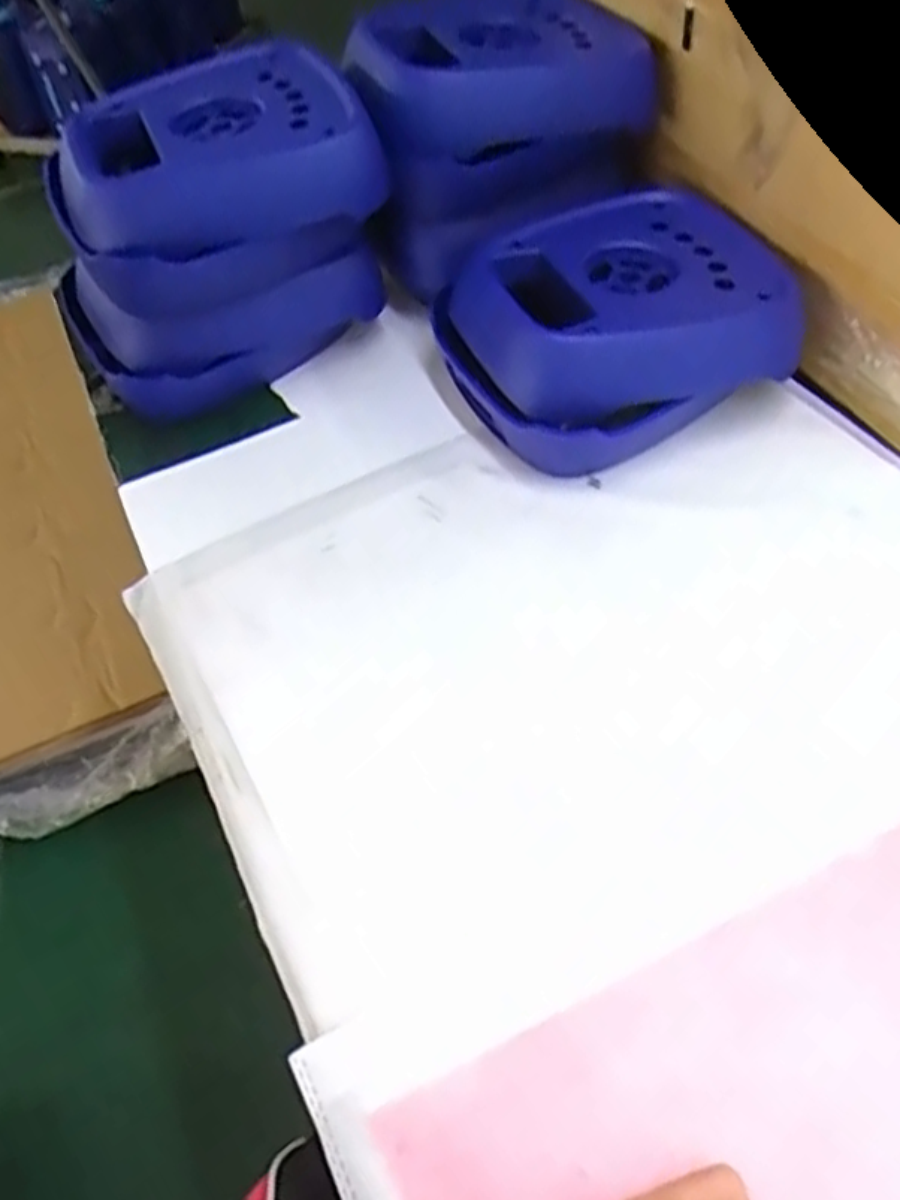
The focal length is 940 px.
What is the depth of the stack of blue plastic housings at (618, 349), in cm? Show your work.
Opposite edges: (471, 410), (778, 254)
True size ~ 20.6 cm
Size in pixels = sqrt((778 - 471)**2 + (410 - 254)**2) = 344 px
Depth = focal length * true size / size in pixels = 940 * 20.6 / 344 = 56.3 cm
